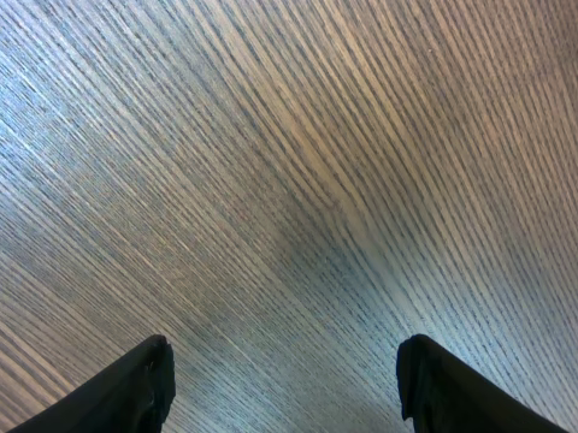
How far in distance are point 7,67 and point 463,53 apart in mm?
133

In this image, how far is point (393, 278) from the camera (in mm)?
143

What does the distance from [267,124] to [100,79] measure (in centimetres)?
5.0

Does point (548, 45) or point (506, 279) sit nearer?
point (548, 45)

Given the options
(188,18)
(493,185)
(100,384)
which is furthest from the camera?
(493,185)

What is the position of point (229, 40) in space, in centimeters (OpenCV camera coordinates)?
(-1.7, -5.0, 11.2)

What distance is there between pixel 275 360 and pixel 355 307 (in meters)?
0.039

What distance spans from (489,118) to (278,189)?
7.1cm

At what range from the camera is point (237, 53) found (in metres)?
0.113

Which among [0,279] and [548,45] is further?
[0,279]

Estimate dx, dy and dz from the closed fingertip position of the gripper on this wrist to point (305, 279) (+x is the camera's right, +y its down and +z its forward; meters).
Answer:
(0.006, -0.011, 0.047)

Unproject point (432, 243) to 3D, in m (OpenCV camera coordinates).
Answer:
(0.051, 0.010, 0.138)

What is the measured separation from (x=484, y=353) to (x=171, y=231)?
133mm

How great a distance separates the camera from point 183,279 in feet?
0.458

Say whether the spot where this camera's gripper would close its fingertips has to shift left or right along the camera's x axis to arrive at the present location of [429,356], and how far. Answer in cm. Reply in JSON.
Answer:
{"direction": "right", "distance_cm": 2.9}

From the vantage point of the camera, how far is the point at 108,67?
4.45 inches

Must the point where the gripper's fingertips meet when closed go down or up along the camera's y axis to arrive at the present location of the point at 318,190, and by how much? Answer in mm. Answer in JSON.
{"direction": "up", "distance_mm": 43}

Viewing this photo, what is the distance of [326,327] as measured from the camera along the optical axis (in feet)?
0.492

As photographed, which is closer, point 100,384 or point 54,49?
point 100,384

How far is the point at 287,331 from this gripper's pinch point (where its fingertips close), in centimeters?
5.6

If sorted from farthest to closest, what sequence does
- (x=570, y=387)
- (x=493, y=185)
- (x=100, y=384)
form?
(x=570, y=387) > (x=493, y=185) > (x=100, y=384)

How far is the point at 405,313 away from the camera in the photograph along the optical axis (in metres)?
0.149

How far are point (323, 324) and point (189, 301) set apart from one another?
0.051m

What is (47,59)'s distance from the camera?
11.2 cm

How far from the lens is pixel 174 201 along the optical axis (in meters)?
0.129

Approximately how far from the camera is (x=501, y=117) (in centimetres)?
12.3

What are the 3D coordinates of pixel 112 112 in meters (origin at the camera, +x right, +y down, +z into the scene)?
(-0.053, -0.031, 0.118)
